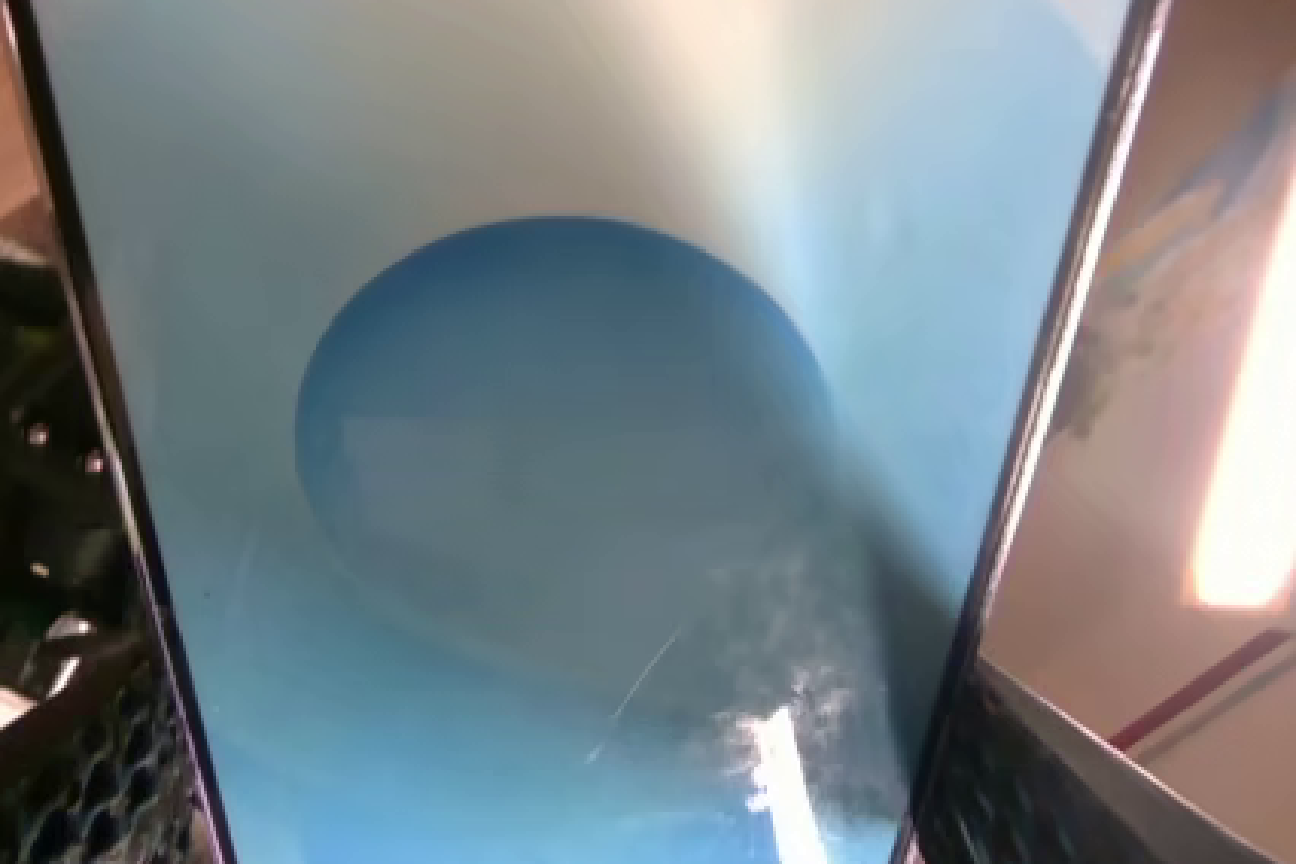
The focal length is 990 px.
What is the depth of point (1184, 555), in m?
1.92
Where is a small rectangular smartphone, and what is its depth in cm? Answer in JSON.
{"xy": [582, 104], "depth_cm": 6.4}
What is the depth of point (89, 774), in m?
0.07
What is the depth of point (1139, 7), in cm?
6.0
